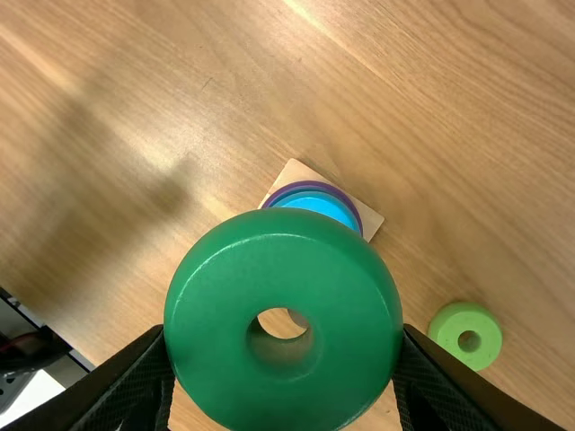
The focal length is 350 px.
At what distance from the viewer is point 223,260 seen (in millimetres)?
80

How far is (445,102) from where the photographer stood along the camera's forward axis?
26.8 cm

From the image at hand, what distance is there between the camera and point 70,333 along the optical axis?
0.996 feet

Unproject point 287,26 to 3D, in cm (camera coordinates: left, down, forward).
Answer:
(-0.5, -15.0, 27.2)

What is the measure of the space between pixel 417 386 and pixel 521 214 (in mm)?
250

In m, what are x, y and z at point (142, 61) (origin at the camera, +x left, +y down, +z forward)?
(0.114, -0.127, 0.282)

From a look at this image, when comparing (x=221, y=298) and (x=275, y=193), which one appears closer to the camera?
(x=221, y=298)

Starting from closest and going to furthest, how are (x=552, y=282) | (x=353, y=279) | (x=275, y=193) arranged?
(x=353, y=279), (x=275, y=193), (x=552, y=282)

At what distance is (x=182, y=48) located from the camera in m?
0.279

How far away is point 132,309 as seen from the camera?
29.8 centimetres

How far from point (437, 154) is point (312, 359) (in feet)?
0.760

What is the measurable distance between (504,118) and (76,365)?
17.36 inches

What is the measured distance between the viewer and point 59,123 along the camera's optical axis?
0.291 m

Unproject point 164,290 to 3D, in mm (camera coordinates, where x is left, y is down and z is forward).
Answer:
(99, 62, 295)

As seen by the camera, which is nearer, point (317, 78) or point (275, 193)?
point (275, 193)

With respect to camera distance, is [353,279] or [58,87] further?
[58,87]

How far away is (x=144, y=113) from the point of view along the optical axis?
0.285 m

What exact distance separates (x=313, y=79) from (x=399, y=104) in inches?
2.76

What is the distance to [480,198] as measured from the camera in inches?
10.71

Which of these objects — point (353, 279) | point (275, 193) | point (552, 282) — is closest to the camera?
point (353, 279)

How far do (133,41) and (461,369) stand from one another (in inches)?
12.47

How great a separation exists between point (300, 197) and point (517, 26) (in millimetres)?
217

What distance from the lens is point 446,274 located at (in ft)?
0.913
